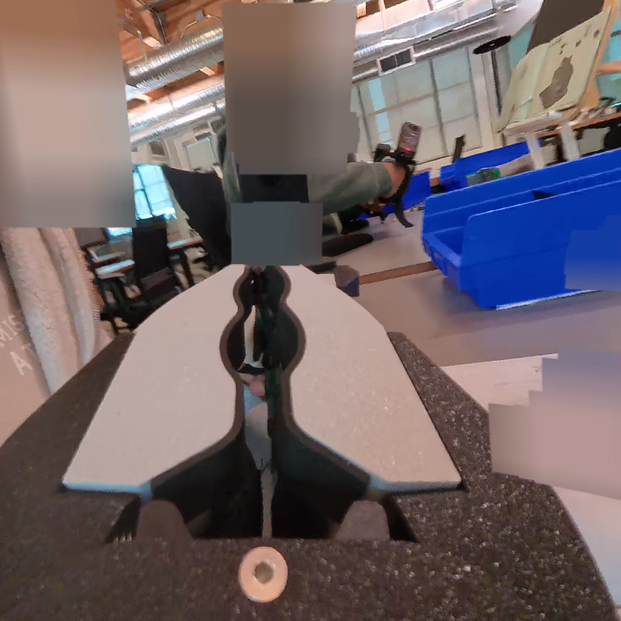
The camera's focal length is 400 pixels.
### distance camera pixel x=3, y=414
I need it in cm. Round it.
Approx. 21 centimetres

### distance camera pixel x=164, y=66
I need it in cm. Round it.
Approx. 438 centimetres

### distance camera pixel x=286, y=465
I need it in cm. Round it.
Approx. 8 centimetres

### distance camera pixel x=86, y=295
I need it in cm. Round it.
Approx. 31 centimetres

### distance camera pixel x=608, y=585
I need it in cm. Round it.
Approx. 17 centimetres

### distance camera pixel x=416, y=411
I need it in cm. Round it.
Approx. 8 centimetres

